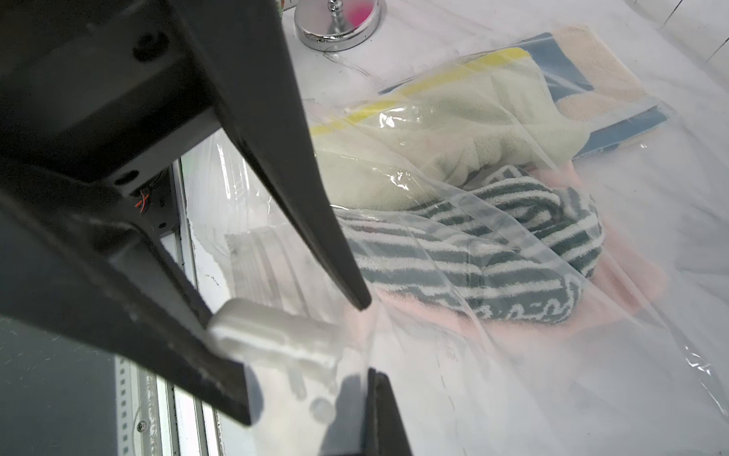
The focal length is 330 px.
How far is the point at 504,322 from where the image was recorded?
0.352 metres

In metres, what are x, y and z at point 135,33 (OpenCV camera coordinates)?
(-0.044, -0.035, 0.061)

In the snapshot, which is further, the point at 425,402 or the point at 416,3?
the point at 416,3

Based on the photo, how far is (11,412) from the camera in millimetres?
378

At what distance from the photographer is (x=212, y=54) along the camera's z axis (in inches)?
2.52

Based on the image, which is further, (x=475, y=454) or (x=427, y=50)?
(x=427, y=50)

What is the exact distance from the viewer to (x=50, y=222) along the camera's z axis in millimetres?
61

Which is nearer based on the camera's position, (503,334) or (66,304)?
(66,304)

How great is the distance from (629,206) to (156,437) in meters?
0.572

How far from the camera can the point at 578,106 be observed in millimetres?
438

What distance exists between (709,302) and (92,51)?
0.502 meters

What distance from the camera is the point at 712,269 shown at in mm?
353

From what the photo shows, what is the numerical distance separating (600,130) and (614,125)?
0.021 metres

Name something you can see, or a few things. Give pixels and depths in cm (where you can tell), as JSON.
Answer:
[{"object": "pink towel", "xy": [620, 280], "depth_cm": 35.8}, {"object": "striped towel", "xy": [492, 240]}, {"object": "pale green towel", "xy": [456, 137]}]

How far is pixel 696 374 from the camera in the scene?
0.322 metres

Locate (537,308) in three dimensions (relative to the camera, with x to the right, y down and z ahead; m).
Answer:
(0.179, 0.077, 0.346)

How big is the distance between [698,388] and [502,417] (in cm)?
18.3

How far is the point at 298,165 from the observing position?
0.264 ft
